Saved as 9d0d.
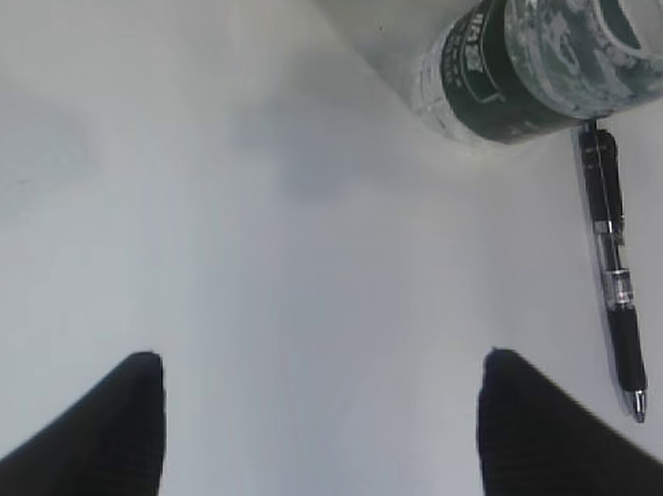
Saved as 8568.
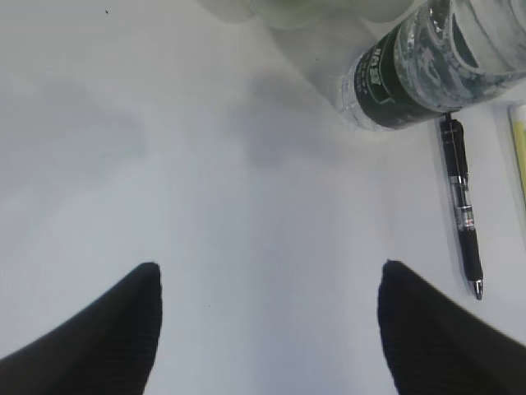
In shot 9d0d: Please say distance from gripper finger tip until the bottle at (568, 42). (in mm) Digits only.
127

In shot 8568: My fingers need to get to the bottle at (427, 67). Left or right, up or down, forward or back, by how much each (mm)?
right by 74, up by 56, forward by 97

